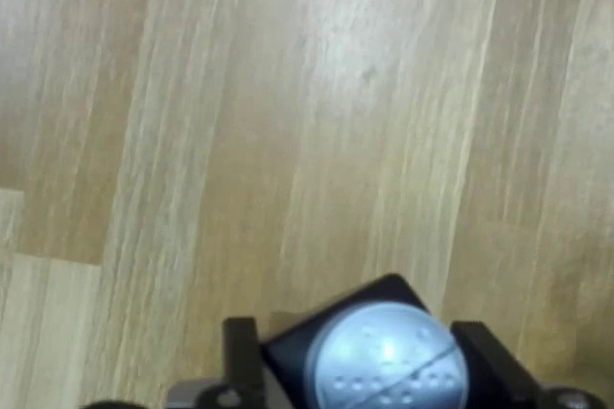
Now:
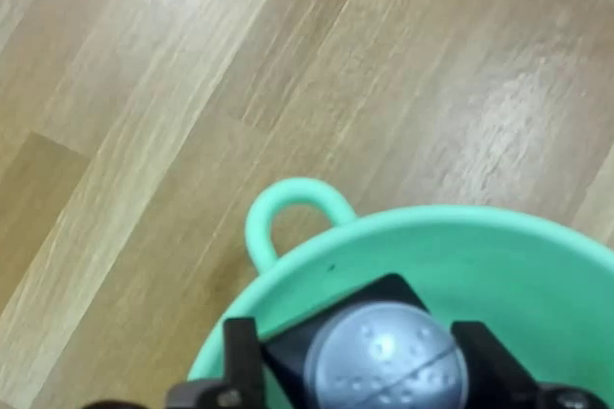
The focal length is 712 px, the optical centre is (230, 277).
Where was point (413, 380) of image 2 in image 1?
moved
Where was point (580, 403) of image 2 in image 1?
on the gripper
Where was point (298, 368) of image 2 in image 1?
moved
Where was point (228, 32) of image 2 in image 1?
[453, 122]
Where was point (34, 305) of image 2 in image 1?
out of view
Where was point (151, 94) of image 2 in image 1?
[392, 223]
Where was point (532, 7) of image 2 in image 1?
out of view
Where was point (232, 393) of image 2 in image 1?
on the gripper
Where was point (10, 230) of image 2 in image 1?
out of view
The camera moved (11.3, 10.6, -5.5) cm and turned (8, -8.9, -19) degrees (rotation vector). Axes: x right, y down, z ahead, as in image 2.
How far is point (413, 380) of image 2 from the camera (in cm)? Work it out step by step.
Same point in image 1: it moved, so can't triangulate
Estimated depth ≈ 14.0 cm
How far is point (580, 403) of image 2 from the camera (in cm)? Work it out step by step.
Same point in image 1: it moves with the camera, so can't triangulate
Estimated depth ≈ 12.4 cm
